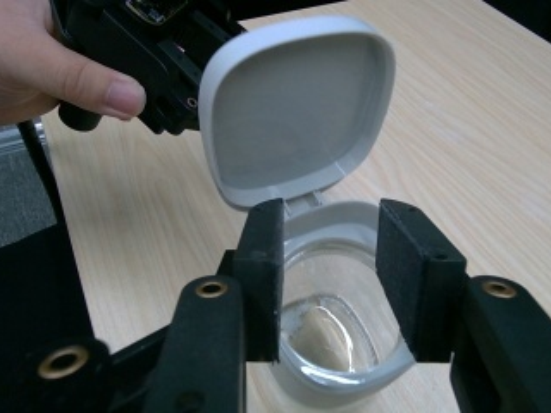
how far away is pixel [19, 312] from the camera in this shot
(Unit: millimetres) 304 mm
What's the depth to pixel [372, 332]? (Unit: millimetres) 239 mm
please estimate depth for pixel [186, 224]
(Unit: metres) 0.283 m
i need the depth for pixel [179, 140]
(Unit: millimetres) 335 mm
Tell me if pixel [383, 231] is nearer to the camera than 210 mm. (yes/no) Yes
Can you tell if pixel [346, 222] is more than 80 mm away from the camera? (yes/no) Yes
